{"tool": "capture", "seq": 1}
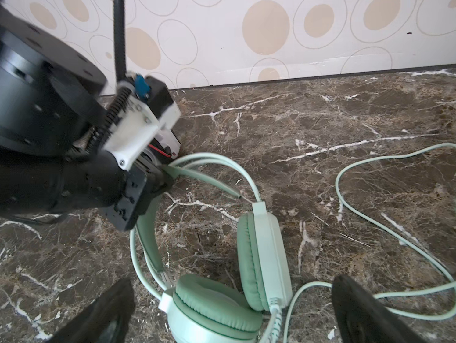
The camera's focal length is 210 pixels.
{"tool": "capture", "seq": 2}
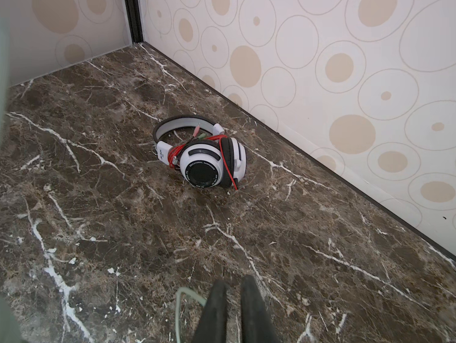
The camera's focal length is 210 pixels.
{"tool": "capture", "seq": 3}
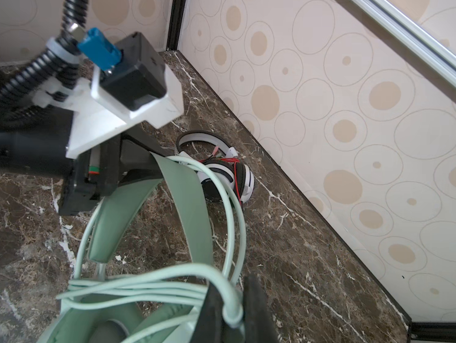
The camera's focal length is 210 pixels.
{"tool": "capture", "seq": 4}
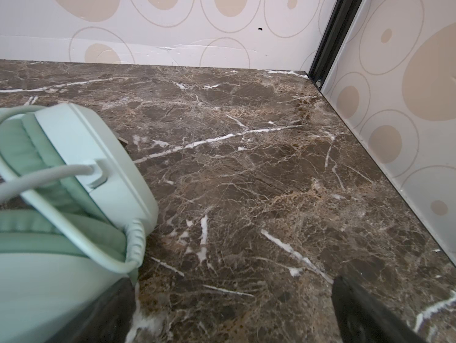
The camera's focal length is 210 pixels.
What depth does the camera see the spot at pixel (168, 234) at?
0.180 m
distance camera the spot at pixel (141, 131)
0.254 m
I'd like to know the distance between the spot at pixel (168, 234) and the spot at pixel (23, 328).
0.114 m
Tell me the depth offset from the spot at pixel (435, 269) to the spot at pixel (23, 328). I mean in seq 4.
-0.119 m
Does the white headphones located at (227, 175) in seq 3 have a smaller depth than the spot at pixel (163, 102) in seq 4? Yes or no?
no
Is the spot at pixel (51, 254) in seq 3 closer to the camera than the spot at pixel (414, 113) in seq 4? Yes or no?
no
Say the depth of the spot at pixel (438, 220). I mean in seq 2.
0.490 m
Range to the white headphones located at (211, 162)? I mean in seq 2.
0.396 m
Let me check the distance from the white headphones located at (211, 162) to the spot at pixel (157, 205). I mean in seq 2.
0.139 m
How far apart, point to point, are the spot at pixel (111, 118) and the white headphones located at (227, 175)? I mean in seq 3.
0.323 m
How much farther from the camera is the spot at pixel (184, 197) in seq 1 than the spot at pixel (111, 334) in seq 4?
0.311 m
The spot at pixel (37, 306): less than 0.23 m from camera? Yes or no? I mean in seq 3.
no
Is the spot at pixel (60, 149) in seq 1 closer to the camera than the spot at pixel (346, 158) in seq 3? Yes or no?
yes
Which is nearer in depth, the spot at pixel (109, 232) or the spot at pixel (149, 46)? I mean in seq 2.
the spot at pixel (109, 232)
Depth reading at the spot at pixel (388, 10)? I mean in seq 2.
0.346 m
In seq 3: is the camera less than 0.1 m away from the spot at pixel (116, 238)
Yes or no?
no
